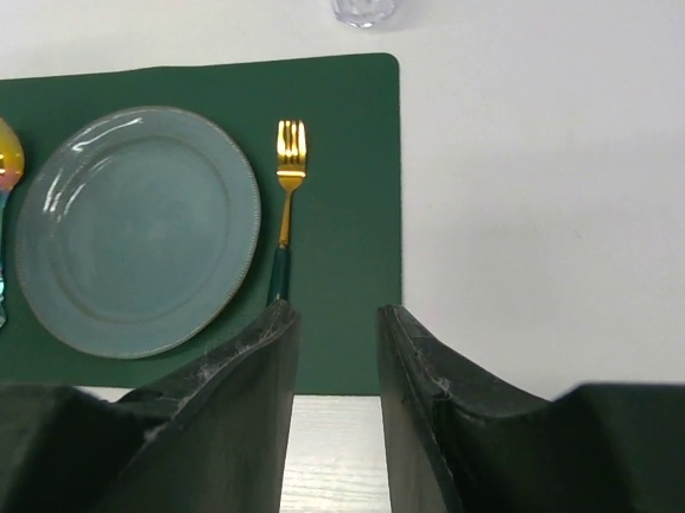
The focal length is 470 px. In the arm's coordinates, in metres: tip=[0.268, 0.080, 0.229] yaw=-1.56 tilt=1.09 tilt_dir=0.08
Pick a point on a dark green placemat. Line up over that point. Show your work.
Dark green placemat: at (344, 96)
Where the gripper would land: (378, 339)
Error right in the picture ≈ -0.027 m
Error up in the picture ≈ 0.213 m
Picture right, in the arm's axes = (cos(yaw), sin(yaw)) = (cos(-1.56), sin(-1.56)) = (0.011, -1.000)
Picture up, in the arm's axes = (-sin(yaw), cos(yaw)) = (1.000, 0.011)
Move = error right * picture right + error up * picture up = -0.027 * (0.011, -1.000) + 0.213 * (1.000, 0.011) = (0.213, 0.029) m
Target = tip + move = (0.268, 0.080) + (0.213, 0.029) = (0.481, 0.109) m
Length of the move = sqrt(0.213^2 + 0.029^2) = 0.215 m
Already lined up (within 0.02 m)? 0.215 >= 0.02, so no
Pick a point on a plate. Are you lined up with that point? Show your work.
Plate: at (139, 225)
Where the gripper would land: (378, 339)
Error right in the picture ≈ -0.207 m
Error up in the picture ≈ 0.098 m
Picture right, in the arm's axes = (cos(yaw), sin(yaw)) = (cos(-1.56), sin(-1.56)) = (0.011, -1.000)
Picture up, in the arm's axes = (-sin(yaw), cos(yaw)) = (1.000, 0.011)
Move = error right * picture right + error up * picture up = -0.207 * (0.011, -1.000) + 0.098 * (1.000, 0.011) = (0.096, 0.208) m
Target = tip + move = (0.268, 0.080) + (0.096, 0.208) = (0.364, 0.288) m
Length of the move = sqrt(0.096^2 + 0.208^2) = 0.229 m
Lined up (within 0.02 m)? 0.229 >= 0.02, so no
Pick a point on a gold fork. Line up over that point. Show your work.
Gold fork: at (292, 144)
Where the gripper would land: (378, 339)
Error right in the picture ≈ -0.072 m
Error up in the picture ≈ 0.168 m
Picture right, in the arm's axes = (cos(yaw), sin(yaw)) = (cos(-1.56), sin(-1.56)) = (0.011, -1.000)
Picture up, in the arm's axes = (-sin(yaw), cos(yaw)) = (1.000, 0.011)
Move = error right * picture right + error up * picture up = -0.072 * (0.011, -1.000) + 0.168 * (1.000, 0.011) = (0.167, 0.074) m
Target = tip + move = (0.268, 0.080) + (0.167, 0.074) = (0.435, 0.154) m
Length of the move = sqrt(0.167^2 + 0.074^2) = 0.183 m
Already lined up (within 0.02 m)? 0.183 >= 0.02, so no
